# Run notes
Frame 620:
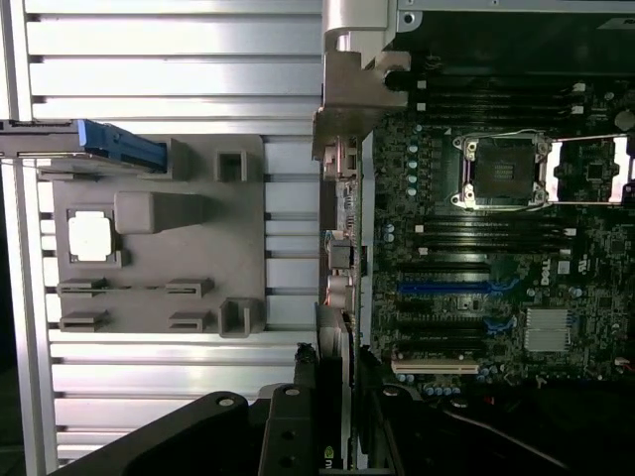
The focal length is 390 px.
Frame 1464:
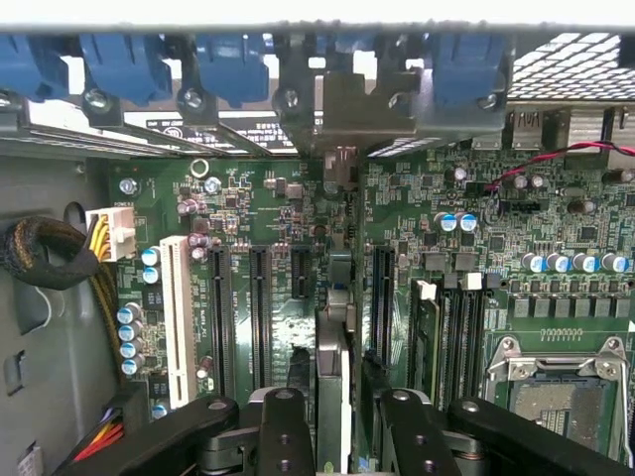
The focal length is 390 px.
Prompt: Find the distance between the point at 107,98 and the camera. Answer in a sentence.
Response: Looking through the camera, the point at 107,98 is about 80 mm away.

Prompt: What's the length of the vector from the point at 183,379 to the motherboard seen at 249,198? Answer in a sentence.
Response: Taking depth into account, the point at 183,379 and the motherboard seen at 249,198 are 95 mm apart.

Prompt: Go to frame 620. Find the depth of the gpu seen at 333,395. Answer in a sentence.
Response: The distance from the camera to the gpu seen at 333,395 is 130 mm.

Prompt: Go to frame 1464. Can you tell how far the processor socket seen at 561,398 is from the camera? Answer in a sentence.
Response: The camera depth at the processor socket seen at 561,398 is 206 mm.

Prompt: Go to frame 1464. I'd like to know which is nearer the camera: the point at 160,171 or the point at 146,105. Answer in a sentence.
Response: Between the point at 160,171 and the point at 146,105, the one that comes first in depth is the point at 146,105.

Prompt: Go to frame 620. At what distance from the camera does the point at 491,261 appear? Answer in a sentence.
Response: Measured from the camera, the point at 491,261 is 390 mm away.

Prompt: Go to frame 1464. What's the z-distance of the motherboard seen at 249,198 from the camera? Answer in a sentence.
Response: The estimated depth of the motherboard seen at 249,198 from the camera is 192 mm.

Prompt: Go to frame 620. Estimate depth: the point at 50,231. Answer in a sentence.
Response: From the look of it, the point at 50,231 is 409 mm from the camera.

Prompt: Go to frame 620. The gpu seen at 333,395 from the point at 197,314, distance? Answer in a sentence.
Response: The distance of the gpu seen at 333,395 from the point at 197,314 is about 299 mm.

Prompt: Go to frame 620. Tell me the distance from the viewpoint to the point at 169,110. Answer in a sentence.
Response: The camera depth at the point at 169,110 is 397 mm.

